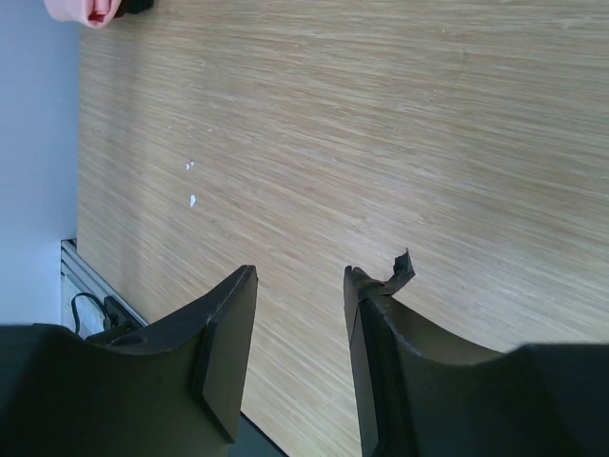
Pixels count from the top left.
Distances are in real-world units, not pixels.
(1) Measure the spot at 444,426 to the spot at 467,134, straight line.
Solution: ~0.232 m
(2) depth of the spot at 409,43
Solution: ~0.265 m
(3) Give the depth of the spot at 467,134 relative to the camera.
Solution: ~0.248 m
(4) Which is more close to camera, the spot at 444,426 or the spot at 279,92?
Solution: the spot at 444,426
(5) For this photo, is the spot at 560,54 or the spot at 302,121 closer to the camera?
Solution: the spot at 560,54
